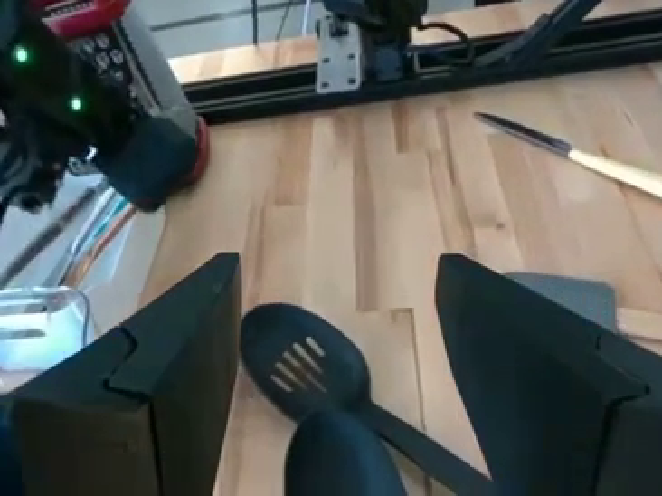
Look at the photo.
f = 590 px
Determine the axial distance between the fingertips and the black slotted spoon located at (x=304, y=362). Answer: Looks like 25.0 cm.
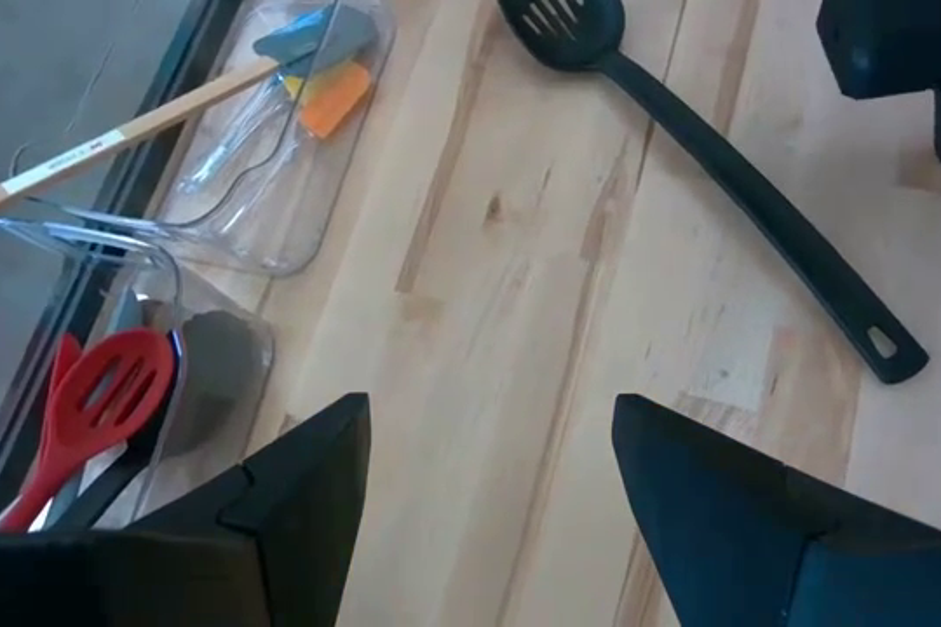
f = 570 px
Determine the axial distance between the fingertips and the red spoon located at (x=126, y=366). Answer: Looks like 21.1 cm.
